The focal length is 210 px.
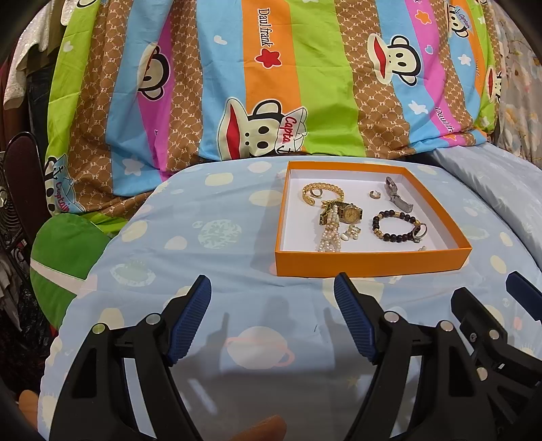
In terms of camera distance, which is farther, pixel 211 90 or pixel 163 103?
pixel 163 103

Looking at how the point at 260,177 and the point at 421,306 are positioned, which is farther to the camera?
the point at 260,177

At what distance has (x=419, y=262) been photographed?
0.504 ft

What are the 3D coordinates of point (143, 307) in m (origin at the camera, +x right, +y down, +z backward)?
(-0.120, 0.082, -0.157)

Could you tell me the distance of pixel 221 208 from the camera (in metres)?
0.281

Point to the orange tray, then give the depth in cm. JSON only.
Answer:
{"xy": [373, 263], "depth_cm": 15.9}

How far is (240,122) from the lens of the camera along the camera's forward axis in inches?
16.94

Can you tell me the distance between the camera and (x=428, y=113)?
40.6cm

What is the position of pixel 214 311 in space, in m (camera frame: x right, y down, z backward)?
(-0.047, 0.076, -0.157)

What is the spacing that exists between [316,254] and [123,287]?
0.657 feet

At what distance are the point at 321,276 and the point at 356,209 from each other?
0.100 metres

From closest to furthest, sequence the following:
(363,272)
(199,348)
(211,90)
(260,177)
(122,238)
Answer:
(199,348)
(363,272)
(122,238)
(260,177)
(211,90)

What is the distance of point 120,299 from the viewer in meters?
0.161

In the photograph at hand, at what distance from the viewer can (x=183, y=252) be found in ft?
0.711

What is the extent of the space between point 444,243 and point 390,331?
20.7 centimetres

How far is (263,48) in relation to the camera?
40.0 cm

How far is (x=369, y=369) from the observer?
10.5cm

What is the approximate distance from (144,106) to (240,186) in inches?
16.37
